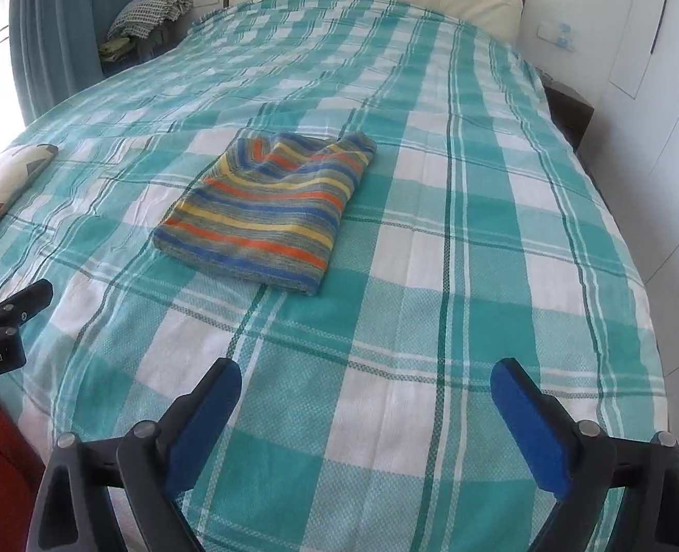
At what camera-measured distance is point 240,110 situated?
53.6 cm

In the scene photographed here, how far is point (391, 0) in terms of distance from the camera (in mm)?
1112

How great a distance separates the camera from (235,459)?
0.658ft

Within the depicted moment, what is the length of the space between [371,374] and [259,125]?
0.462m

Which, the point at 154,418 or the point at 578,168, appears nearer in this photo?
the point at 154,418

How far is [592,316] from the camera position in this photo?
10.69 inches

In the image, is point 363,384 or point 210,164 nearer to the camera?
point 363,384

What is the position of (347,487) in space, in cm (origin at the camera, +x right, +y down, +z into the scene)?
(0.3, 15.2, 19.3)

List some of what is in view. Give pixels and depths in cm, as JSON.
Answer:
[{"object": "folded striped garment", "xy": [269, 209], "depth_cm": 33.9}, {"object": "checked bedspread", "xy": [463, 279], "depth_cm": 31.3}]

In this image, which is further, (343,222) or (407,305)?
(343,222)

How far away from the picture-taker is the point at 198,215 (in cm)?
32.7

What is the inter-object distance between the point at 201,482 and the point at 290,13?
1721 mm

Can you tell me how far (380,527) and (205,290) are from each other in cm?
25.6

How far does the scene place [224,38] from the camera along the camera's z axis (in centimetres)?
119.1

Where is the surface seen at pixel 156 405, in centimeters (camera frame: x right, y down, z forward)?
(-15.5, 10.8, 22.0)

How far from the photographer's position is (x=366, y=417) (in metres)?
0.226

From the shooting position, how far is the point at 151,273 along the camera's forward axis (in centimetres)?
30.5

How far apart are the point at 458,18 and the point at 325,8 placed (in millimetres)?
647
